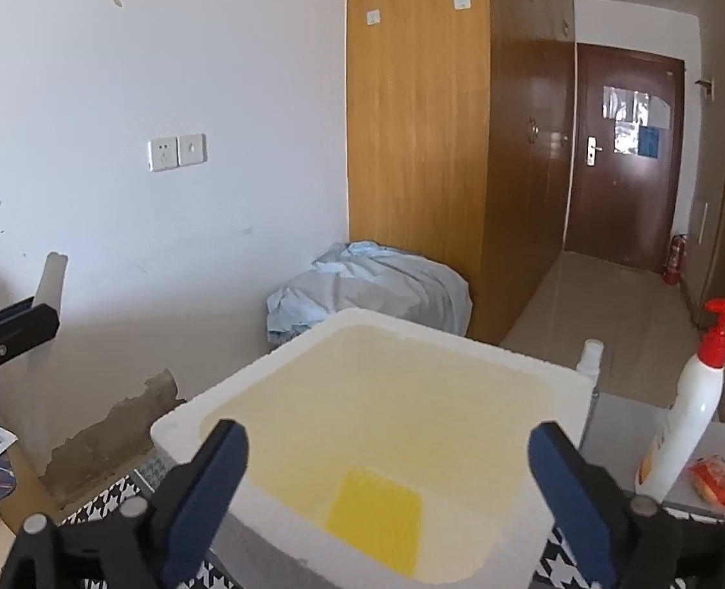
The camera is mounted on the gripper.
Input: Find the depth of the strip @ (53, 285).
Output: The distance between the lens and the strip @ (53, 285) is 6.5 inches.
Input: Depth reading at the yellow soft square @ (377, 519)?
Output: Relative to the camera, the yellow soft square @ (377, 519) sits at a depth of 9.7 inches.
Input: Along the viewing direction, how far away is the spot at (645, 285)?
Output: Measured from the camera, the spot at (645, 285) is 104.0 inches away.
Input: Distance of the white pump bottle @ (686, 413) from the lens?
Output: Along the camera's viewing axis, the white pump bottle @ (686, 413) is 8.7 inches out.
